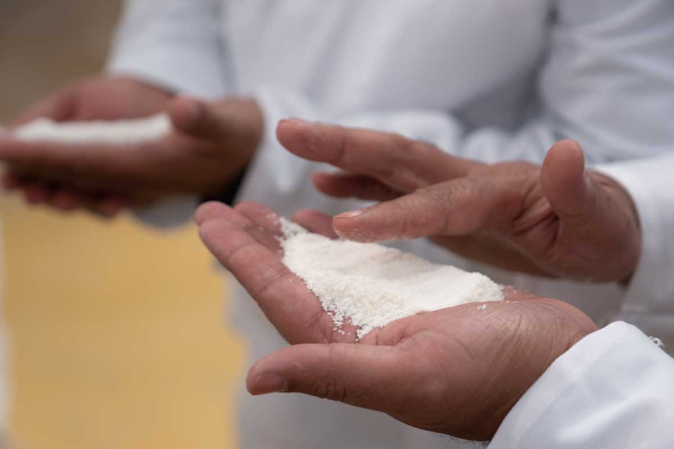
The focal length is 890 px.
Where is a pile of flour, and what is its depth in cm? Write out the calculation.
Location: (376, 279)
Edge pixels: (283, 261), (501, 299)
Apparent size = √((501 - 283)² + (299 - 261)²) = 221 px
Actual size ≈ 10.0 cm
Distance = focal length × actual size / apparent size = 890 × 10.0 / 221 = 40.3 cm
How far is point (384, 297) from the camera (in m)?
0.387
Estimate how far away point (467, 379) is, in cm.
32.7
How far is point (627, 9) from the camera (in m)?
0.479
